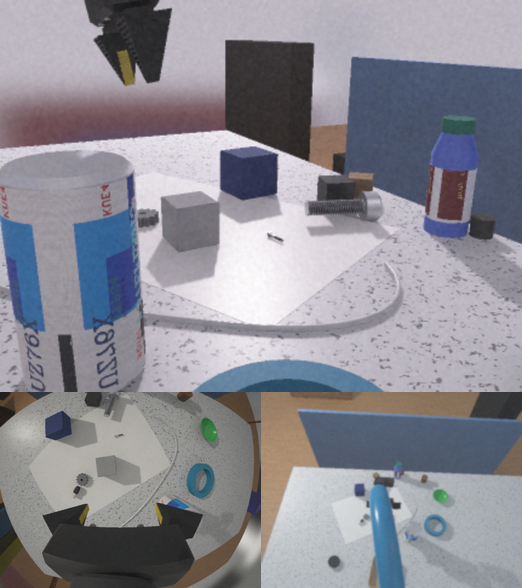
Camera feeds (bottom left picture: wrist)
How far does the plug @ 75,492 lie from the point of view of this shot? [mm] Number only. 238
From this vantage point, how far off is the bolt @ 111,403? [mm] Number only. 188
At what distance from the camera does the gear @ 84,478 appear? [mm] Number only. 238
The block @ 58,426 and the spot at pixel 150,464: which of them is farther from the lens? spot at pixel 150,464
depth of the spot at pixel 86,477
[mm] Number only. 241
